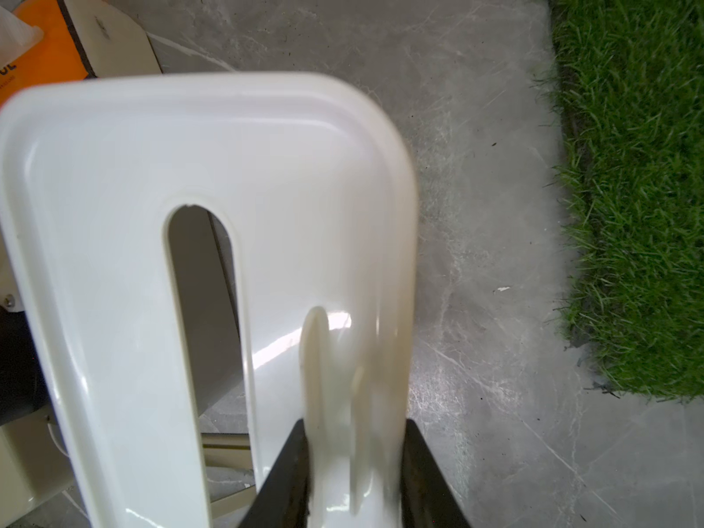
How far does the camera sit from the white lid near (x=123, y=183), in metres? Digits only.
0.092
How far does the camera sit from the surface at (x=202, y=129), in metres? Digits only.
0.083
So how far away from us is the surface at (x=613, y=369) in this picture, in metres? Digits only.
0.199
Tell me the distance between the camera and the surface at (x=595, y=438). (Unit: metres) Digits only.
0.220
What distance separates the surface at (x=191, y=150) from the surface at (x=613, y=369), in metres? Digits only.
0.266
